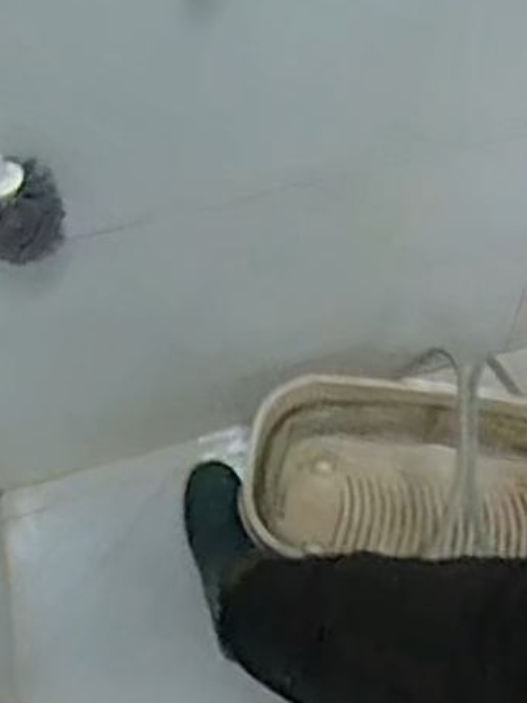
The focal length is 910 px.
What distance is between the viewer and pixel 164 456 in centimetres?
146.4

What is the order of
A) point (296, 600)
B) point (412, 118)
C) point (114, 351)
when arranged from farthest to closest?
point (114, 351), point (412, 118), point (296, 600)

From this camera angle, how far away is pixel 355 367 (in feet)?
4.62

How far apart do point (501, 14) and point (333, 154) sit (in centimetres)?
31.1

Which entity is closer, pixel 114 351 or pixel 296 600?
pixel 296 600

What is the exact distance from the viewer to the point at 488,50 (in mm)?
1019

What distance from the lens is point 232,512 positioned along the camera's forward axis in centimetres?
118.1

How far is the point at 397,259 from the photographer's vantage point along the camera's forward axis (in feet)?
4.34

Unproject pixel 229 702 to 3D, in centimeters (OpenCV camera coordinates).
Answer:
(-4.4, 48.2, 141.2)

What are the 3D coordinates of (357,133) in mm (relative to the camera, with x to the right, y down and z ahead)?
(122, -282, 1158)

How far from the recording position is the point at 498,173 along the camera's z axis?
1223 mm

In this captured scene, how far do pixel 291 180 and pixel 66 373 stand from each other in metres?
0.44

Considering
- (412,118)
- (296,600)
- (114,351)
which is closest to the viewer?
(296,600)

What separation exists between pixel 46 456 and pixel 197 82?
620 mm

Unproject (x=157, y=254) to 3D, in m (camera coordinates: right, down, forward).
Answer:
(-0.148, -0.139, 1.296)

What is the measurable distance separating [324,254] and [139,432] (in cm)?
39.8

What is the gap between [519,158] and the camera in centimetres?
120.1

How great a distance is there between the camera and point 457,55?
102.9cm

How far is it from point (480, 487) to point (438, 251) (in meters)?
0.34

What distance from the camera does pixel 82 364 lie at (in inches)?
54.10

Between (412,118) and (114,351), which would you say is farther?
(114,351)

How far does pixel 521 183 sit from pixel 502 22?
1.023 feet
